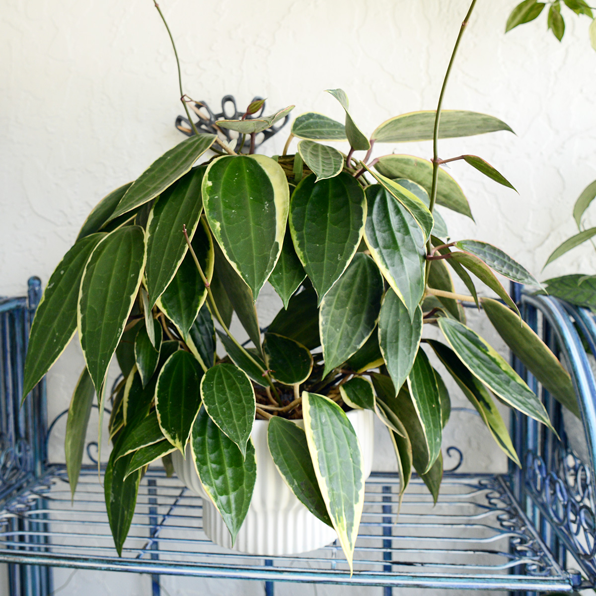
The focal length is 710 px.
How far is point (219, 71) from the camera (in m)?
0.825
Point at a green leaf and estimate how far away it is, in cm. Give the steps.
Position in the image: (336, 466)
Endpoints: (320, 396), (350, 571)
Size in pixels = sqrt((350 - 320)**2 + (571 - 396)**2) = 178 px
Actual size ~ 13.6 cm
Distance = focal length * actual size / size in pixels = 710 * 13.6 / 178 = 54.2 cm
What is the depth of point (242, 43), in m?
0.820
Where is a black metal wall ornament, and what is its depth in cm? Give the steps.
Position in the image: (224, 114)
Endpoints: (178, 116), (284, 125)
Size in pixels = sqrt((284 - 178)**2 + (125 - 116)**2) = 106 px
Actual size ~ 12.3 cm
Distance = focal length * actual size / size in pixels = 710 * 12.3 / 106 = 82.4 cm
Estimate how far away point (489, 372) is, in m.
0.581
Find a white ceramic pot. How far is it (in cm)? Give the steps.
Position in the image: (273, 499)
Endpoints: (205, 530), (372, 456)
Size in pixels = sqrt((372 - 205)**2 + (530 - 456)**2) = 183 px
Actual size ~ 15.5 cm
Distance = focal length * actual size / size in pixels = 710 * 15.5 / 183 = 60.1 cm
